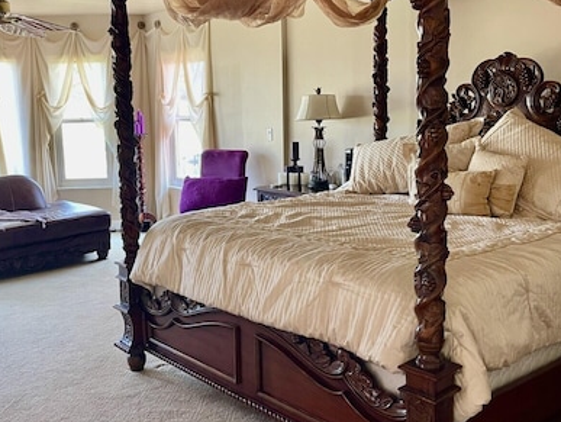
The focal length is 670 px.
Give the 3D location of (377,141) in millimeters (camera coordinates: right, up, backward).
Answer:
(715, 515, -4951)

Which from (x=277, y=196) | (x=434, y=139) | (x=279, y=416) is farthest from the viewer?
(x=277, y=196)

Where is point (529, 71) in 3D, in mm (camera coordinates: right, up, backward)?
(1573, 881, -4268)

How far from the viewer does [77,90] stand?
7592mm

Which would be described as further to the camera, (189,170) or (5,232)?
(189,170)

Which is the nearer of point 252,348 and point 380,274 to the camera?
point 380,274

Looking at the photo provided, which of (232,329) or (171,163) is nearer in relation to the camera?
(232,329)

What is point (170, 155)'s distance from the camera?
769cm

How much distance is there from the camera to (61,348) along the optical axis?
4.17 m

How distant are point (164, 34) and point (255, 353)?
5251 millimetres

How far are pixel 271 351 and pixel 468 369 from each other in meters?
0.95

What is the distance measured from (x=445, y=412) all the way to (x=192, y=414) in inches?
55.9

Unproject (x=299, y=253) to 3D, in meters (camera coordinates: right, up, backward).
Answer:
(0.08, -0.18, -2.88)

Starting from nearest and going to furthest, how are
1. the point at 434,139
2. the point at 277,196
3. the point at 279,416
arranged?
the point at 434,139 < the point at 279,416 < the point at 277,196

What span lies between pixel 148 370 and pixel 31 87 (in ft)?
15.2

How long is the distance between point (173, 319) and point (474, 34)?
2.87 metres

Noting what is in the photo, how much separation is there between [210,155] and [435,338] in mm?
4380

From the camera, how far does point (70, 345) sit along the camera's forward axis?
4214 millimetres

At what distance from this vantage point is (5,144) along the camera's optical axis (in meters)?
7.33

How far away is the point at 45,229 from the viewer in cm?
599

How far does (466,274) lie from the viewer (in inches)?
99.9

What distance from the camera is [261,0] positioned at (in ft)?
9.07

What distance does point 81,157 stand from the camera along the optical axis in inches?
308
